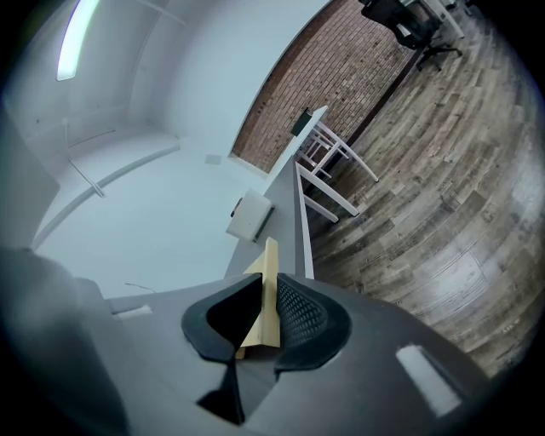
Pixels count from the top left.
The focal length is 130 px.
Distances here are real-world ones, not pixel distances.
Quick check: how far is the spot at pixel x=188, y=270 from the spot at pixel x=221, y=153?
It comes to 152.5 centimetres.
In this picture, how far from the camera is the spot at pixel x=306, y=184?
About 178.0 centimetres.
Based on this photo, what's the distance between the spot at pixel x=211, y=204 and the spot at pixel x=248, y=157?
~95.8 centimetres
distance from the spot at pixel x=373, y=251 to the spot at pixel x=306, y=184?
Roughly 129.5 centimetres.
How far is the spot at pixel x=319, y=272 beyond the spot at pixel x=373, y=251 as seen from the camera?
by 30.1 centimetres
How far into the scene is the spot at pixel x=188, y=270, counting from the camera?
Approximately 70.0 centimetres.
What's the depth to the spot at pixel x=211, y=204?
Its depth is about 115.7 centimetres.
